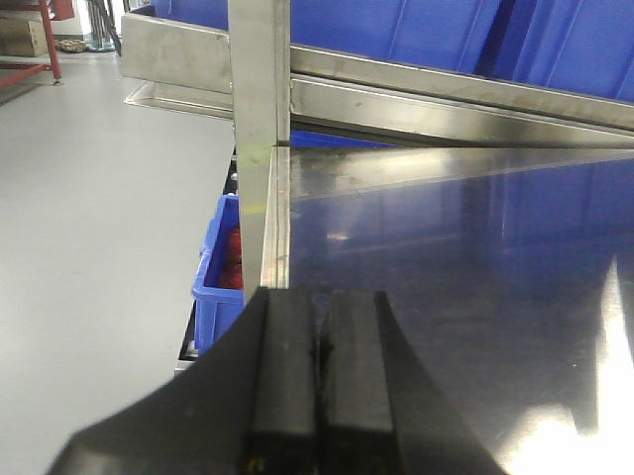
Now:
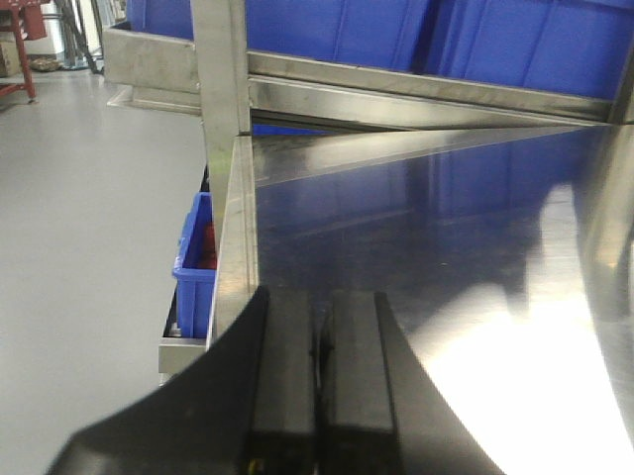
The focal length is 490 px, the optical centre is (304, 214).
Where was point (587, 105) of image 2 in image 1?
out of view
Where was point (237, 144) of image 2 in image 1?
[274, 156]
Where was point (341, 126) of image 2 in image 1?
[397, 137]
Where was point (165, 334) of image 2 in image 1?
[181, 356]
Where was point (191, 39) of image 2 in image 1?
[225, 29]
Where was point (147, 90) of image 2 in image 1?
[171, 87]
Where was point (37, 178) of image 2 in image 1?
[57, 164]
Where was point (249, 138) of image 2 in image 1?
[287, 149]
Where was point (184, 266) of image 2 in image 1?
[205, 284]
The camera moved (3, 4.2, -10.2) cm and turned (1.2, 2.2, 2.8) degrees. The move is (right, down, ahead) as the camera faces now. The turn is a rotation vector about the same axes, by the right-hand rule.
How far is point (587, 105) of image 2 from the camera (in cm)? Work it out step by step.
Same point in image 1: out of view, so can't triangulate
Depth by eye ~ 73.8 cm
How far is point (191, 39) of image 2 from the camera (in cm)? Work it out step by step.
Same point in image 1: (225, 29)
Lens distortion: small
Without the rotation = (225, 29) rotated by (-1.2, -2.2, -2.8) degrees = (198, 44)
Disparity in x = 198 - 191 = 7 px, too small to triangulate
Depth by eye ~ 70.6 cm
